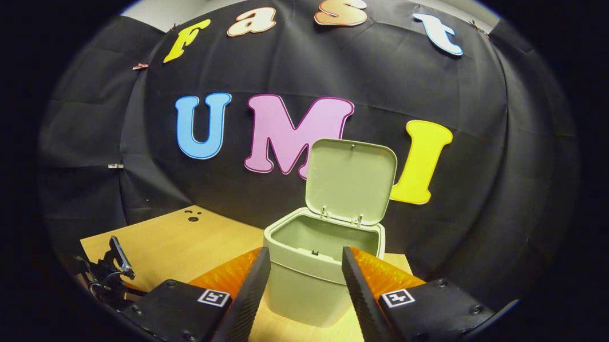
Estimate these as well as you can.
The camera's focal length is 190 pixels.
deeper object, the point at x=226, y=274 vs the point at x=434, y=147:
The point at x=434, y=147
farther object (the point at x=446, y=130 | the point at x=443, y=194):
The point at x=443, y=194
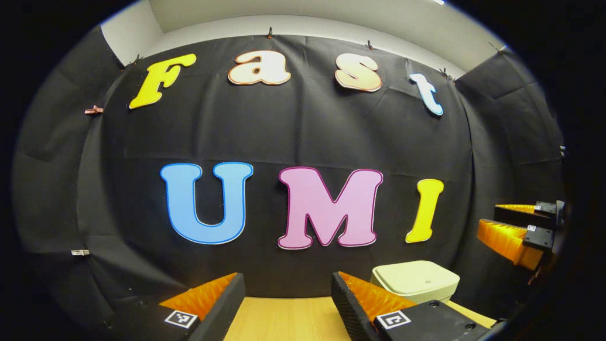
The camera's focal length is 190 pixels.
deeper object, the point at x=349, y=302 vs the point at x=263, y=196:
The point at x=263, y=196
